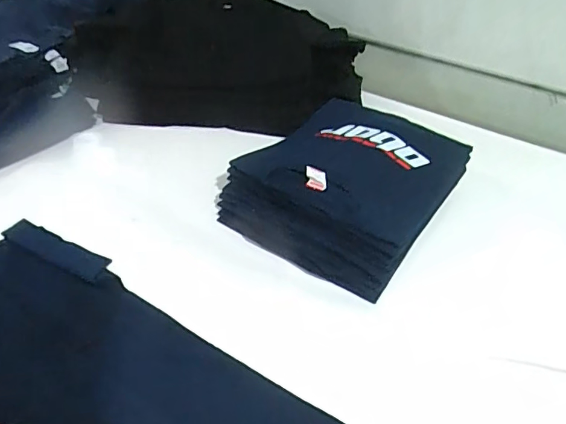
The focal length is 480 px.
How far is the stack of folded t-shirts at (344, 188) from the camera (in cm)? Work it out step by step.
Edges: (232, 159), (407, 252)
Actual size ≈ 32.4 cm
Size in pixels = √((407 − 232)² + (252 − 159)²) = 198 px
Distance from the camera = focal length × actual size / size in pixels = 480 × 32.4 / 198 = 78.5 cm
